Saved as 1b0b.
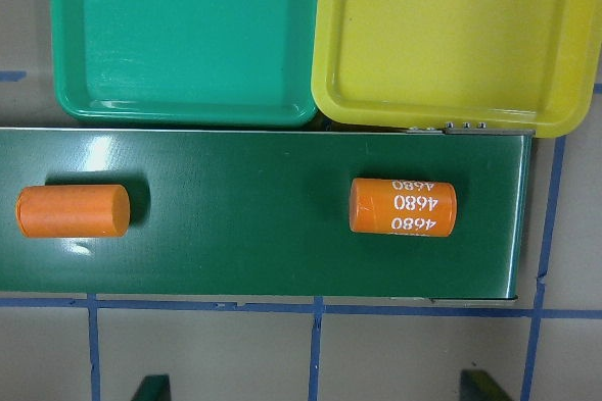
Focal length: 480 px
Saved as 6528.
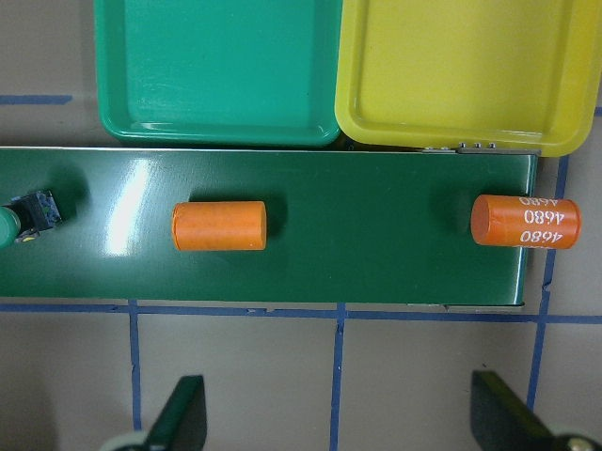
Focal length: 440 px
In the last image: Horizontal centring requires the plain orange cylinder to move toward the right.
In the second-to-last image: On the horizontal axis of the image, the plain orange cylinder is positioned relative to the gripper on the left.
